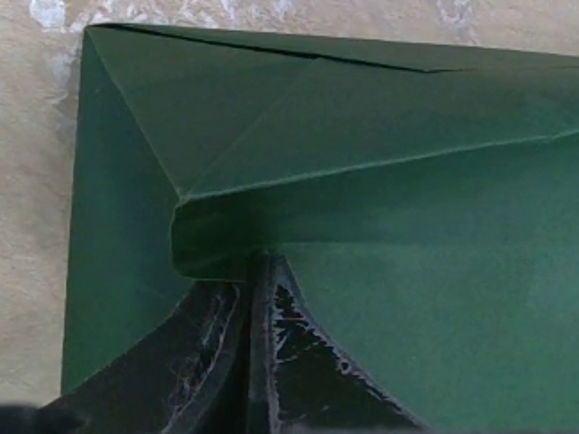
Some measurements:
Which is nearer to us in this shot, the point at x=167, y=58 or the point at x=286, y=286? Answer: point at x=286, y=286
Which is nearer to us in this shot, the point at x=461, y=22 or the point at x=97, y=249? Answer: point at x=97, y=249
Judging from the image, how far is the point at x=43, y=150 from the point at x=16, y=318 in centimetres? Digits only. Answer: 3.8
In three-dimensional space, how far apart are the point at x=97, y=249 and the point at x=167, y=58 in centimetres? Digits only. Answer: 4.5
